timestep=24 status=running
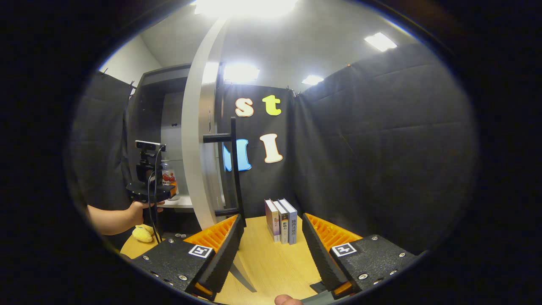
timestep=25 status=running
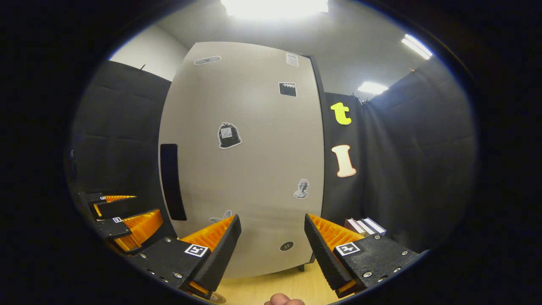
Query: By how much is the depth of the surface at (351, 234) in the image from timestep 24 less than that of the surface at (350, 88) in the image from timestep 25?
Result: 107 cm.
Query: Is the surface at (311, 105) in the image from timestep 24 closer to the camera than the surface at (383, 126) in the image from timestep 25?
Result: No.
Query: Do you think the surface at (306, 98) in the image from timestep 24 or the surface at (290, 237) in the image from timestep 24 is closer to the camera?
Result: The surface at (290, 237) in the image from timestep 24.
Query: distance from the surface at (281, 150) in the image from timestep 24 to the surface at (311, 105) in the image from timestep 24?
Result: Approximately 54 cm.
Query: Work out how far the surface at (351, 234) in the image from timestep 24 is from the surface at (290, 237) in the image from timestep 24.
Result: Approximately 57 cm.
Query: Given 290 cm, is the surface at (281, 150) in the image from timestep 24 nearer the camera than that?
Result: Yes.
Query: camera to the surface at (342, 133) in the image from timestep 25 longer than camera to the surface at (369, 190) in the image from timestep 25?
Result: Yes.
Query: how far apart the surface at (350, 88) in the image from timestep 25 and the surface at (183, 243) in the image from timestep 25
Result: Approximately 172 cm.
